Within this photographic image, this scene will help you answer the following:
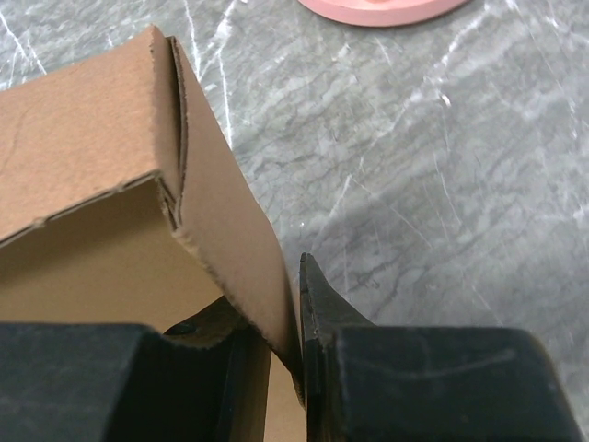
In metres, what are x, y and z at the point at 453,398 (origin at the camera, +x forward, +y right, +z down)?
(0.030, 0.013, 0.015)

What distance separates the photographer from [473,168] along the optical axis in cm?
22.8

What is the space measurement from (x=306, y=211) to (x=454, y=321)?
0.112 metres

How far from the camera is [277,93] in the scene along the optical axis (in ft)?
0.885

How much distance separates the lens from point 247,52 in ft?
0.935

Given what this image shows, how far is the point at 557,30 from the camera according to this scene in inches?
9.53

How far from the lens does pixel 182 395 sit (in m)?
0.047

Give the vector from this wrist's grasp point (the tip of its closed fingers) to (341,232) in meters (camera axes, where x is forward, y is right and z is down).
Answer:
(0.084, 0.031, -0.010)

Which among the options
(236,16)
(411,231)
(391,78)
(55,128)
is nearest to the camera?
(55,128)

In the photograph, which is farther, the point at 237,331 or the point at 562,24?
the point at 562,24

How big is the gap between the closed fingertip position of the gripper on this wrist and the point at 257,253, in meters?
0.046

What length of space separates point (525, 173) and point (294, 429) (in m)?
0.206

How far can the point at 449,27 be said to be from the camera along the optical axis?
0.258 metres

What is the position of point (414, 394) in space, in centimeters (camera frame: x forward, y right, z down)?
(3.0, 1.0, 1.5)

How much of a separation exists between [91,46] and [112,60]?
0.299 meters

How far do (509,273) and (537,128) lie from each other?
96 millimetres

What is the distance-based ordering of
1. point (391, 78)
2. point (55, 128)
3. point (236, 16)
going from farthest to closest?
1. point (236, 16)
2. point (391, 78)
3. point (55, 128)

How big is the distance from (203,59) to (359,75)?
5.00 inches

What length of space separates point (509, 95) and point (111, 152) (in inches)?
9.96

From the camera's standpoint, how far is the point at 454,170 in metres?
0.230

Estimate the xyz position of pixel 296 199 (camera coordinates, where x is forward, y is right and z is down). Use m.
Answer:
(0.245, -0.003, -0.013)

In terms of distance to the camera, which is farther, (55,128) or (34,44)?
(34,44)

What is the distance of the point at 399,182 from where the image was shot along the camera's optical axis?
0.770 ft

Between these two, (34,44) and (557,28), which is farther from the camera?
(34,44)

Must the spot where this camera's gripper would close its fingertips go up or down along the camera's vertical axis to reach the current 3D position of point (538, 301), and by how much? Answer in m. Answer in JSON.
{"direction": "down", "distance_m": 0.028}

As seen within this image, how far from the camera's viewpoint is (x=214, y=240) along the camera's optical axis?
7.2cm

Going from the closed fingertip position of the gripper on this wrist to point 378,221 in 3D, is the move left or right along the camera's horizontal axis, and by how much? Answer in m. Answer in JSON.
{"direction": "right", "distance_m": 0.054}
